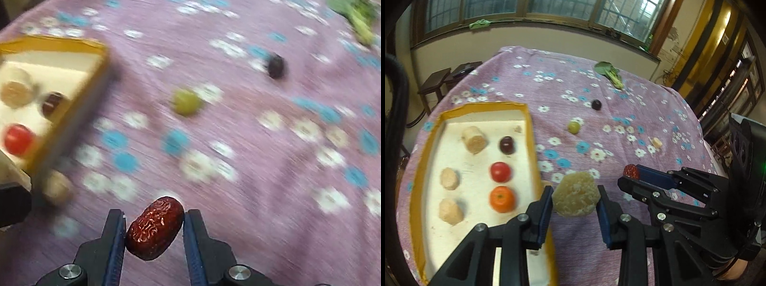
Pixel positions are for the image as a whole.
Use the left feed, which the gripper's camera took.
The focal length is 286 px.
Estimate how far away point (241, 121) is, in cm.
25.0
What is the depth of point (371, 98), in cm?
24.8
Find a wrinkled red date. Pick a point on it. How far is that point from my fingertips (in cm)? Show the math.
Where the fingertips would meet: pixel (153, 223), depth ≈ 12.9 cm
Wrinkled red date: pixel (156, 229), depth ≈ 11.1 cm
Ahead = object depth - fingertip depth = 11.1 - 12.9 = -1.8 cm
Right of the fingertips ≈ 0.1 cm
Down from the fingertips ≈ -0.3 cm
Straight-line distance = sqrt(ahead^2 + right^2 + down^2) = sqrt((-1.8)^2 + 0.1^2 + (-0.3)^2) = 1.8 cm
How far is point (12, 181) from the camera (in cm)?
11.3
